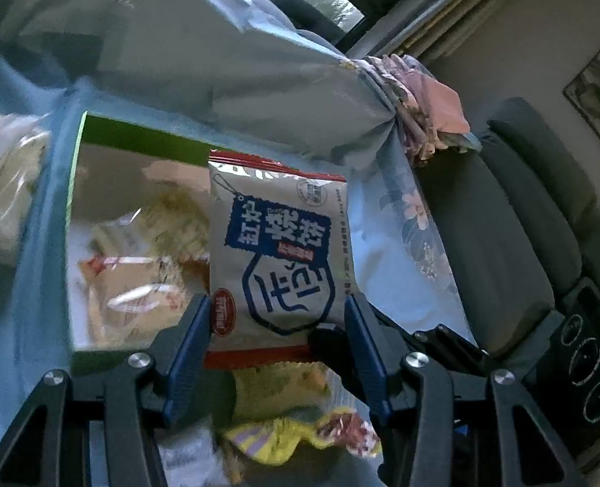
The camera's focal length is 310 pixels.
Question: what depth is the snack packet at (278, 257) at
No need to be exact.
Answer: 13 cm

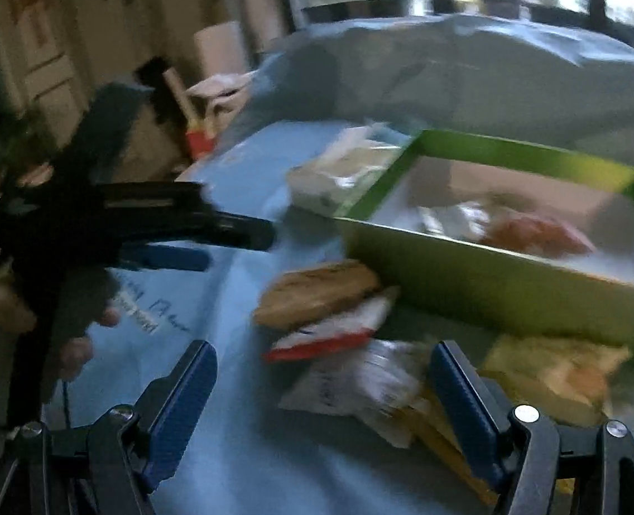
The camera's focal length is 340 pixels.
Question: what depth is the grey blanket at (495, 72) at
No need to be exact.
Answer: 47 cm

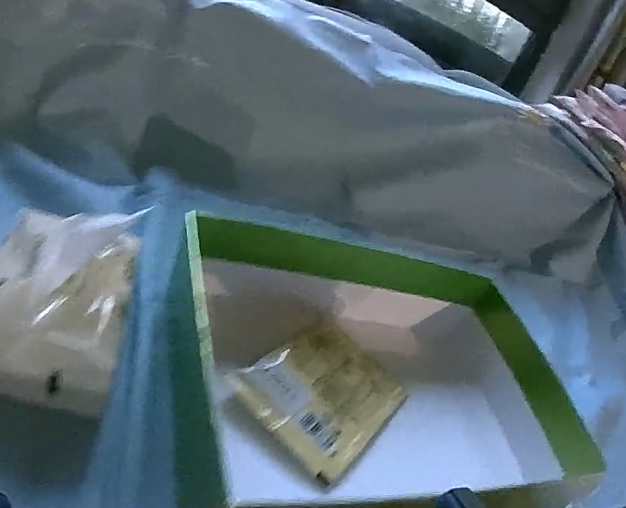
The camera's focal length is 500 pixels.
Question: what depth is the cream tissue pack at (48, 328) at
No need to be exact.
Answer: 21 cm

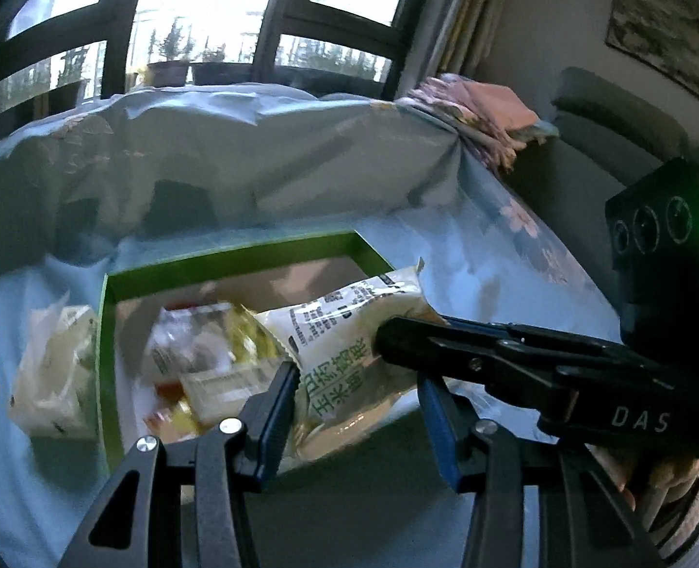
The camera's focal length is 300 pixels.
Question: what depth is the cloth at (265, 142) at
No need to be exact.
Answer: 44 cm

